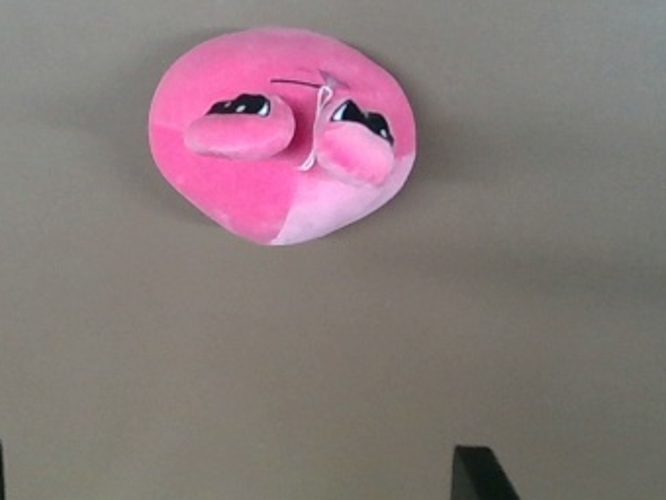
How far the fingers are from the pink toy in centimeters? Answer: about 27.8 centimeters
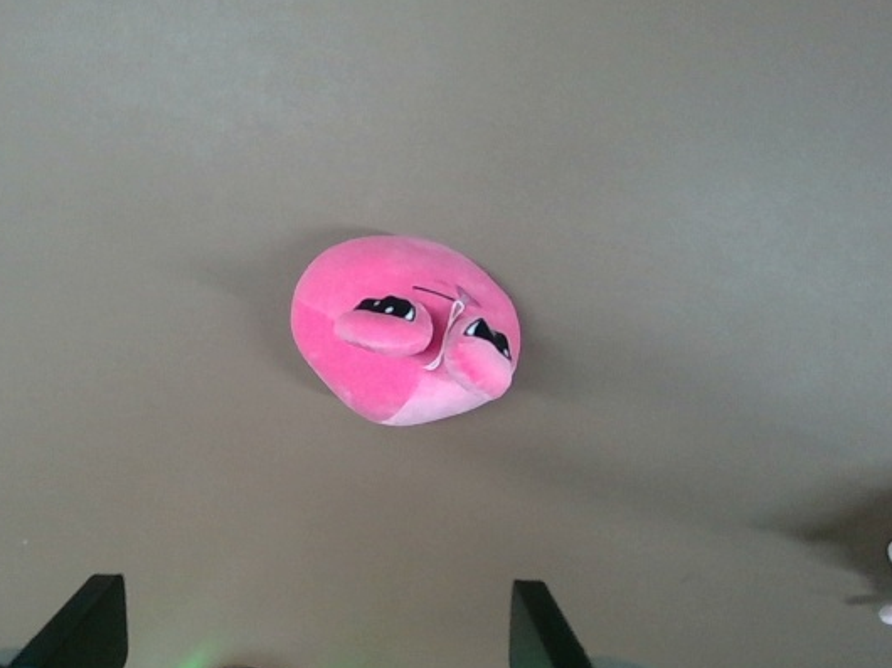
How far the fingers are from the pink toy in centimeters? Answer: about 26.7 centimeters
